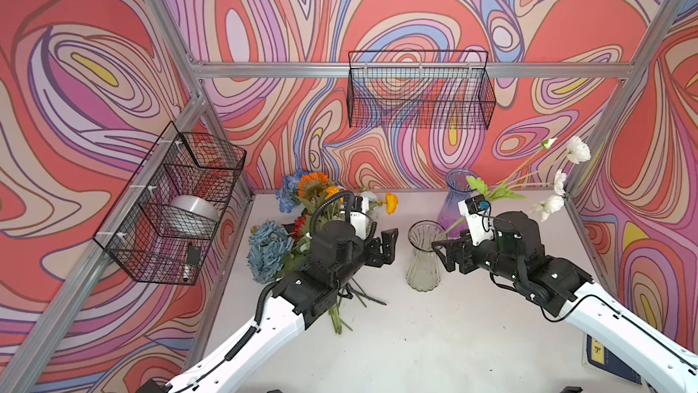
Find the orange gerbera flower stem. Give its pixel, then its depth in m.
(309, 185), 0.995 m
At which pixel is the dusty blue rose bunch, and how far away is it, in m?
(269, 246), 0.909 m
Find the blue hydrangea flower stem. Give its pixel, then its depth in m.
(287, 194), 1.126 m
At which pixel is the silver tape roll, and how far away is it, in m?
(188, 215), 0.708 m
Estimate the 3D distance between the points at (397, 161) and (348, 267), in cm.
66.8
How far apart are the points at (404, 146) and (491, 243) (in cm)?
60.9
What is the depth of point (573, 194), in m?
1.287
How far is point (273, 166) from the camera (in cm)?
119.8
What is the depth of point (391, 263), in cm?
68.3
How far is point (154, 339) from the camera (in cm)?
78.3
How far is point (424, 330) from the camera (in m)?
0.915
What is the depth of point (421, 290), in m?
0.959
